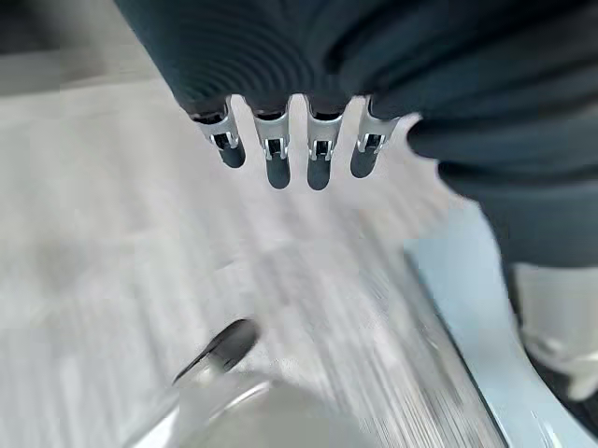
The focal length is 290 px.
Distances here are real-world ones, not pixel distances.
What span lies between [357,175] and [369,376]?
54.9cm

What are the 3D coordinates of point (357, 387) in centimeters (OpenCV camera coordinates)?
(10.8, 30.4, 60.5)

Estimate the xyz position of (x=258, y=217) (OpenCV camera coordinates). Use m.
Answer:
(-0.108, -0.053, 0.671)

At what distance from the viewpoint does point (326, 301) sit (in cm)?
64.8

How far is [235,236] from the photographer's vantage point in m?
0.644

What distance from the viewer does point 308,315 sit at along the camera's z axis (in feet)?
2.061

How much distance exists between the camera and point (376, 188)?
0.781 meters

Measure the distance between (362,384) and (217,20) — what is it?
2.168 ft

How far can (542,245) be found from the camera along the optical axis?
0.469 feet

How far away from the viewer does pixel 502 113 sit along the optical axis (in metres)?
0.083

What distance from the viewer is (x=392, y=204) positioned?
0.773 metres

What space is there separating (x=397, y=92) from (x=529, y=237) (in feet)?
0.362

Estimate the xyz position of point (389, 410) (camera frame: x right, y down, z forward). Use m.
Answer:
(0.173, 0.351, 0.606)

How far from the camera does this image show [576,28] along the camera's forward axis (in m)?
0.060

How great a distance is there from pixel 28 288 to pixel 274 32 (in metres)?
0.666

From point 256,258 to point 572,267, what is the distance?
0.546 m

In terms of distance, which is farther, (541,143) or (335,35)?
(541,143)

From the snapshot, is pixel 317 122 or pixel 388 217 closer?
pixel 317 122

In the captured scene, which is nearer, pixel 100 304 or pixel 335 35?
pixel 335 35

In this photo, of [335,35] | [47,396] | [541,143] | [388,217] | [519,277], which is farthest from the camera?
[388,217]

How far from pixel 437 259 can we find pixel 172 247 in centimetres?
58.7

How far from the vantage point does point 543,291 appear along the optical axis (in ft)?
0.602

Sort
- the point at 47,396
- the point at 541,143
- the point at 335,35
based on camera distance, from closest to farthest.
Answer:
1. the point at 335,35
2. the point at 541,143
3. the point at 47,396
